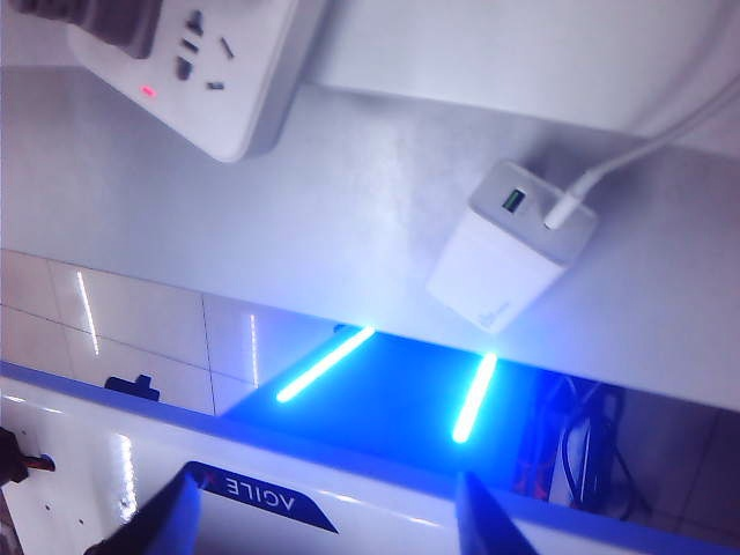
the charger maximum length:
69 millimeters
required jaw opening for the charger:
41 millimeters
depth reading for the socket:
188 millimeters
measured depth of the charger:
197 millimeters
